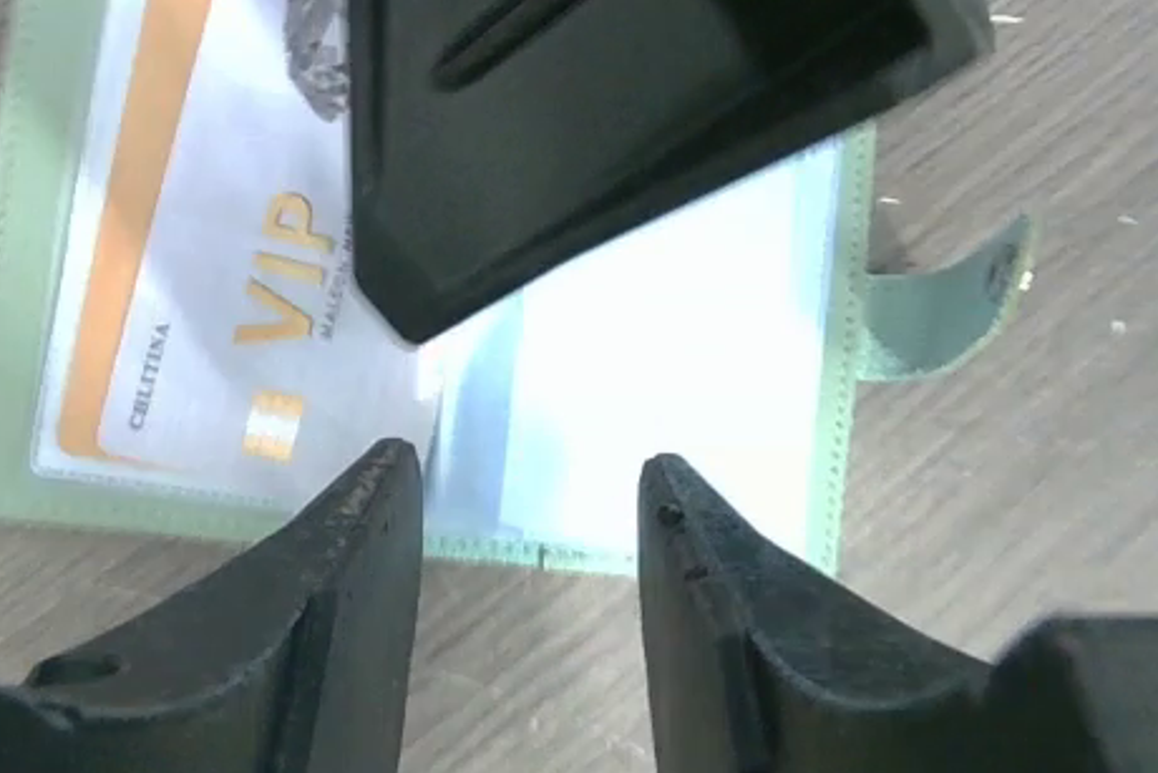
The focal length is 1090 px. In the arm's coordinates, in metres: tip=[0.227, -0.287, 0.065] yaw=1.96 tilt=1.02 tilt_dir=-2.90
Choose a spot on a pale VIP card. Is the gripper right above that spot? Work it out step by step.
Pale VIP card: pixel (242, 373)
Going straight down, the gripper lands at: (467, 474)
Gap right in the picture ≈ -0.039 m
Gap up in the picture ≈ 0.017 m
Picture right, in the arm's axes = (cos(yaw), sin(yaw)) = (cos(1.96), sin(1.96)) = (-0.379, 0.925)
Picture up, in the arm's axes = (-sin(yaw), cos(yaw)) = (-0.925, -0.379)
Move = gap right · picture right + gap up · picture up = -0.039 · (-0.379, 0.925) + 0.017 · (-0.925, -0.379) = (-0.001, -0.043) m
Target = tip + move = (0.227, -0.287) + (-0.001, -0.043) = (0.226, -0.330) m
Length of the move = √((-0.001)² + (-0.043)²) = 0.043 m
Lined up (within 0.02 m)? 0.043 ≥ 0.02, so no
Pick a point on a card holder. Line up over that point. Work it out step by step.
Card holder: pixel (894, 328)
Going straight down, the gripper lands at: (467, 474)
Gap right in the picture ≈ 0.086 m
Gap up in the picture ≈ 0.028 m
Picture right, in the arm's axes = (cos(yaw), sin(yaw)) = (cos(1.96), sin(1.96)) = (-0.379, 0.925)
Picture up, in the arm's axes = (-sin(yaw), cos(yaw)) = (-0.925, -0.379)
Move = gap right · picture right + gap up · picture up = 0.086 · (-0.379, 0.925) + 0.028 · (-0.925, -0.379) = (-0.058, 0.069) m
Target = tip + move = (0.227, -0.287) + (-0.058, 0.069) = (0.169, -0.218) m
Length of the move = √((-0.058)² + 0.069²) = 0.090 m
Lined up already (within 0.02 m)? 0.090 ≥ 0.02, so no
